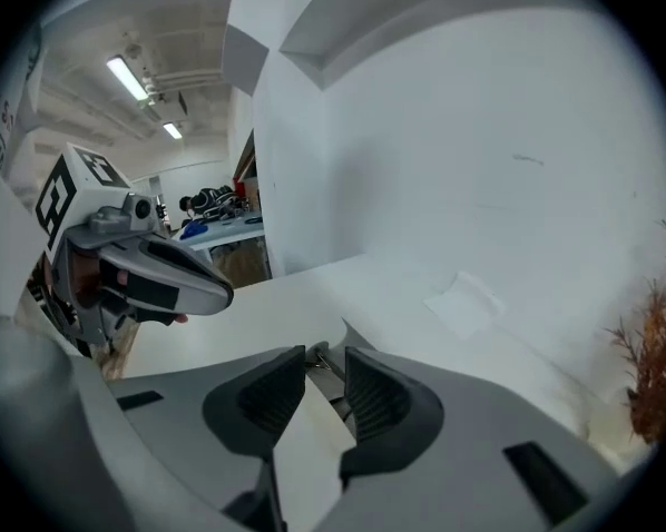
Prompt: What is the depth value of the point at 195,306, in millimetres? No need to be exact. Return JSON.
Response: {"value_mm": 100}

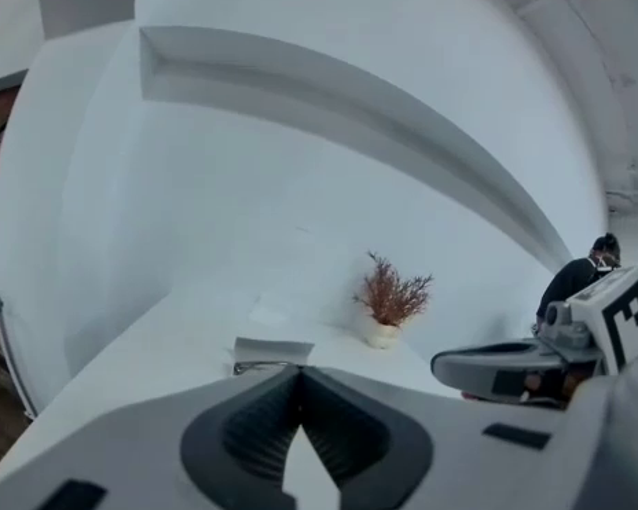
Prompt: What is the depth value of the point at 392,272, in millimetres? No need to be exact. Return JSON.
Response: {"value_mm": 672}

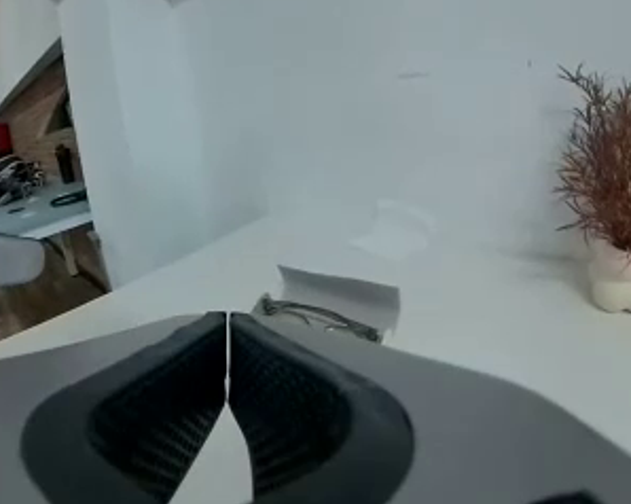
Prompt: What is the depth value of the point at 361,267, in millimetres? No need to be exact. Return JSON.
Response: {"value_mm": 528}

